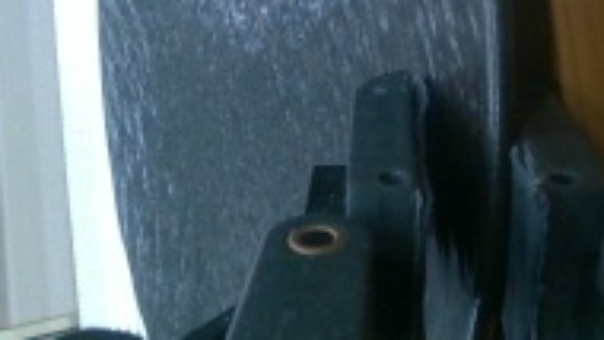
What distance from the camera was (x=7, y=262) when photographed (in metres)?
1.45

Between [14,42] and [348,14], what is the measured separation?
1.45 m

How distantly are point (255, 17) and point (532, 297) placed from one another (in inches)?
5.00

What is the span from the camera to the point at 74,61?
445 mm

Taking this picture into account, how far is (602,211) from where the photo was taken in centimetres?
7.2

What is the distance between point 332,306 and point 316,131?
0.10 meters

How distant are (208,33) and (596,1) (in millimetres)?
142

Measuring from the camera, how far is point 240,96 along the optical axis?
20.1cm

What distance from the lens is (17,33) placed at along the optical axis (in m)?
1.45

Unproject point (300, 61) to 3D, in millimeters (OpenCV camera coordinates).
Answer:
(0, -27, 168)

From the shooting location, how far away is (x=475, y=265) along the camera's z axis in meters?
0.09

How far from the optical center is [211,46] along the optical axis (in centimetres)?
21.3

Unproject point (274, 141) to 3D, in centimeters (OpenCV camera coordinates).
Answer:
(-0.7, -0.8, 18.3)

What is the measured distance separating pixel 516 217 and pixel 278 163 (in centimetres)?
10.7

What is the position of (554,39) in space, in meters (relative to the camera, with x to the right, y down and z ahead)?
(0.033, -0.017, 0.085)

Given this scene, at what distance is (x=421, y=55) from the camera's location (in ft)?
0.35

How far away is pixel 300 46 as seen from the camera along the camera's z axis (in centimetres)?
16.7
